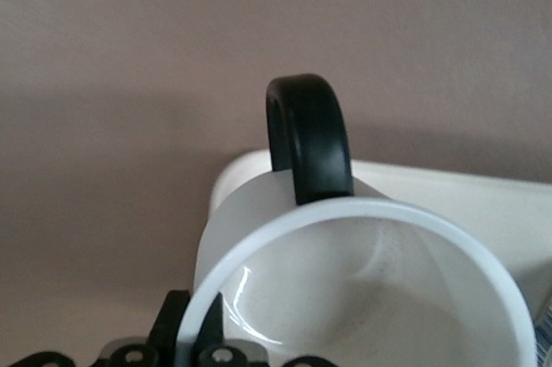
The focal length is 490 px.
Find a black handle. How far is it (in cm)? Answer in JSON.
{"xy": [309, 135], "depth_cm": 12.8}
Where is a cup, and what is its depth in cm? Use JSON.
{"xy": [369, 323], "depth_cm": 18.6}
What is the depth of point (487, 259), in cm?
13.0
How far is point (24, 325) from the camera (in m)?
0.320
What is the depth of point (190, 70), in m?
0.292
